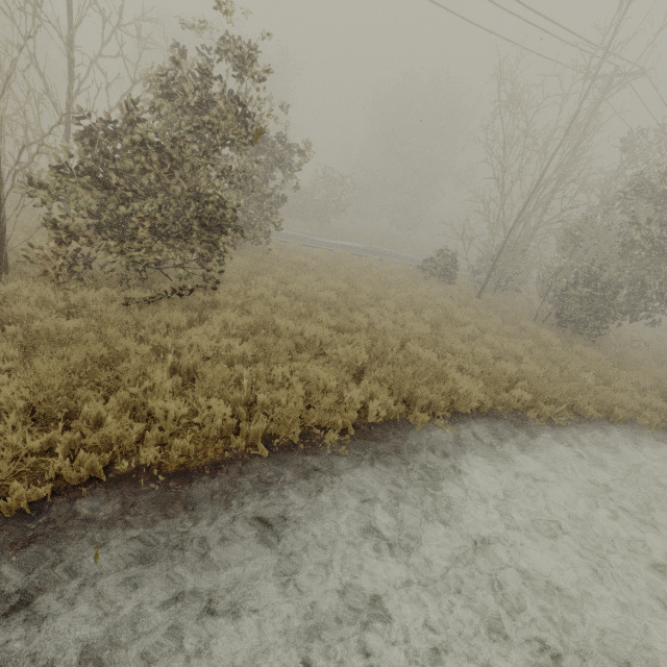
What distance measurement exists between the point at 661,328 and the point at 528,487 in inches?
1058

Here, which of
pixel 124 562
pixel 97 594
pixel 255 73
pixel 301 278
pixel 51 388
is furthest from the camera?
pixel 301 278

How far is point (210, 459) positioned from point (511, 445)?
211 inches

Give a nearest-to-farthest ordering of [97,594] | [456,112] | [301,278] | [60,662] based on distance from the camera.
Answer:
[60,662]
[97,594]
[301,278]
[456,112]

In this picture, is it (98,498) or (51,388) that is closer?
(98,498)

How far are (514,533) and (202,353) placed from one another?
5.33 m

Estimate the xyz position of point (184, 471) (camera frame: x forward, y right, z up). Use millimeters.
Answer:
(3926, -1748, -1626)

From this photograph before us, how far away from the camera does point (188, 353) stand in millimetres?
5453

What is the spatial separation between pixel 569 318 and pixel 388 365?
34.6ft

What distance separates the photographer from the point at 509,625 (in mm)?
3479

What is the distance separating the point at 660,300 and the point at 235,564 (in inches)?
648

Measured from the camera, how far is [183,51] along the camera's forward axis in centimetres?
766

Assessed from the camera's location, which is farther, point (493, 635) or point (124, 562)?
point (493, 635)

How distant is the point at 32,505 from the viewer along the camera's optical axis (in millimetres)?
3186

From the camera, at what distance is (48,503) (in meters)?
3.24

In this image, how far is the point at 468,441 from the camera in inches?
237

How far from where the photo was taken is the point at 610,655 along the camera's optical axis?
3521 millimetres

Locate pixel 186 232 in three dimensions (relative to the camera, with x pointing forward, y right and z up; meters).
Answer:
(7.25, -3.20, 2.19)

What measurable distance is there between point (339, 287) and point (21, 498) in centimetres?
1057

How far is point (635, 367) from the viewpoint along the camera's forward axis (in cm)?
1161

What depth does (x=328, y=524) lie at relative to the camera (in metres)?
3.90

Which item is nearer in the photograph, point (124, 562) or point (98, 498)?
point (124, 562)

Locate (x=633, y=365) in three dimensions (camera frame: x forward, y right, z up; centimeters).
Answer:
(1177, 1058, -112)
